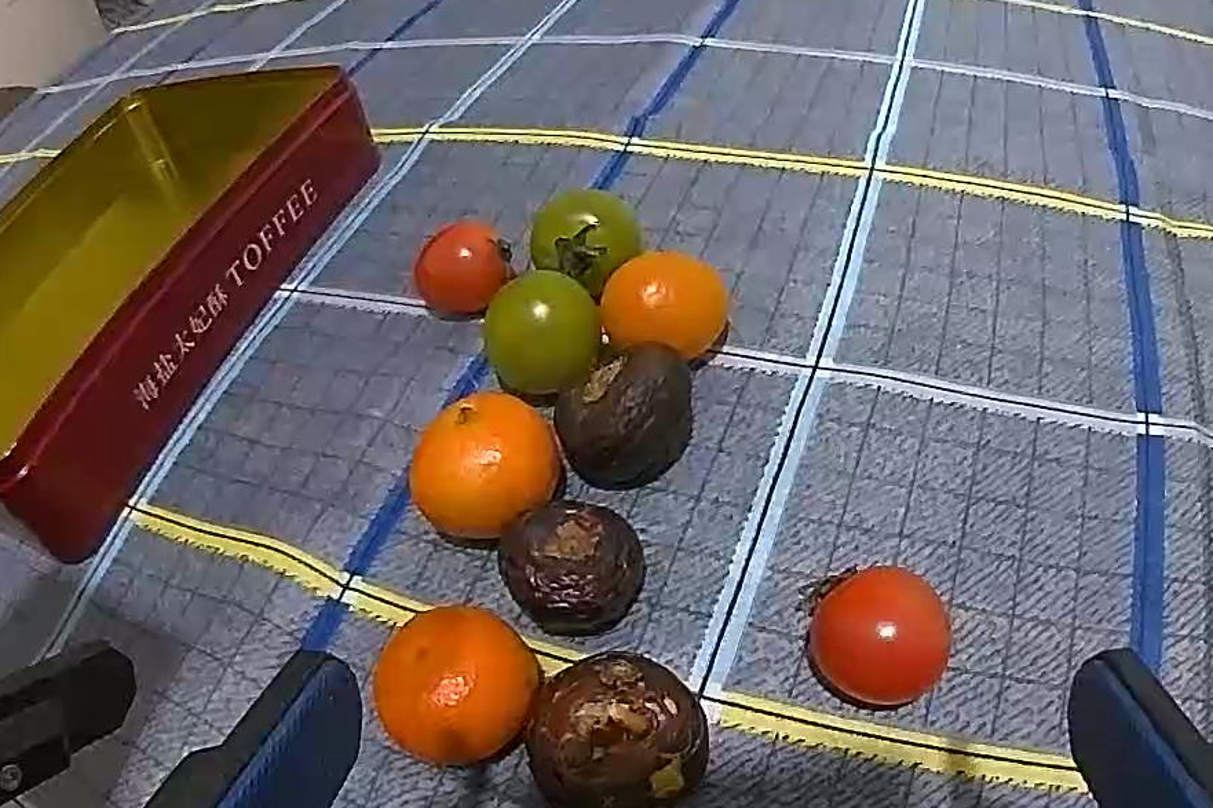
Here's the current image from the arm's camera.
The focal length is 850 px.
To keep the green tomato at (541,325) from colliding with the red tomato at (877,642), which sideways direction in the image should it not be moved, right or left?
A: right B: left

A

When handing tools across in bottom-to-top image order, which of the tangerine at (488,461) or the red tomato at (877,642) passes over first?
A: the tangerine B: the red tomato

B

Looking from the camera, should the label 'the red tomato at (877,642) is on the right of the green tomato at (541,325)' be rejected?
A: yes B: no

B

